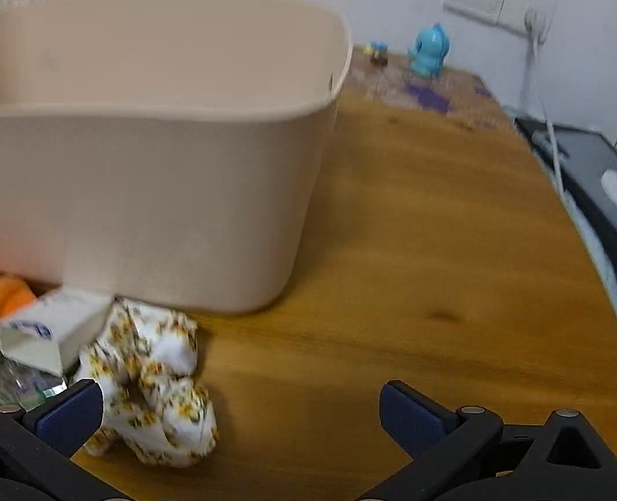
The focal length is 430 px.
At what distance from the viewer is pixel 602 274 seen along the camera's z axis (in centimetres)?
42.5

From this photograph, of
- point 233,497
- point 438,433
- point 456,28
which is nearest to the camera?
point 438,433

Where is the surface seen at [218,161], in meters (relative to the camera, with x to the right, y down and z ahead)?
(-0.029, -0.029, 0.138)

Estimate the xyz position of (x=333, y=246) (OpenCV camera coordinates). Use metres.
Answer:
(0.015, -0.003, 0.267)

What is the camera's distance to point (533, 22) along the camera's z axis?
0.511 metres

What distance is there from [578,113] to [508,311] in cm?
57.2

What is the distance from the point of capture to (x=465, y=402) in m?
0.202

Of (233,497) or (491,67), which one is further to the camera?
(491,67)

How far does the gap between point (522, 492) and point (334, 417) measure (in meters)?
0.138

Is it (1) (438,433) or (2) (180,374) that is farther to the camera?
(2) (180,374)

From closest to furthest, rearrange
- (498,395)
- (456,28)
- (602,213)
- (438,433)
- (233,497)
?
(438,433), (233,497), (498,395), (602,213), (456,28)

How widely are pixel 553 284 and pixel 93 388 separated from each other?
11.55 inches

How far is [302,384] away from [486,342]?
0.111 m

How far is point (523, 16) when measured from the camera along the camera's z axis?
1.689 feet

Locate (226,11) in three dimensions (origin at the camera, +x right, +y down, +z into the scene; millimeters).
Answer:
(-53, -174, 275)

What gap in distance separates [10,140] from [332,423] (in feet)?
0.587

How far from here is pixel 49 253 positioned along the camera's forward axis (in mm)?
179

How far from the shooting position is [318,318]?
22.6 cm

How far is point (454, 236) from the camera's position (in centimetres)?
29.3

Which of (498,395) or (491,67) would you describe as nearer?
(498,395)

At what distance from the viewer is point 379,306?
239 millimetres

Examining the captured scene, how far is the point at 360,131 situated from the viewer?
14.98 inches

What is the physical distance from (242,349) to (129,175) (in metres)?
0.104
